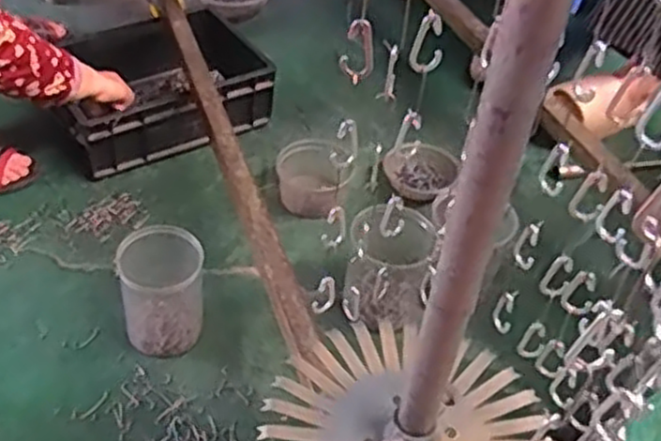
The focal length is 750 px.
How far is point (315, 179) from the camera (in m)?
1.109
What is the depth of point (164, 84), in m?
1.243
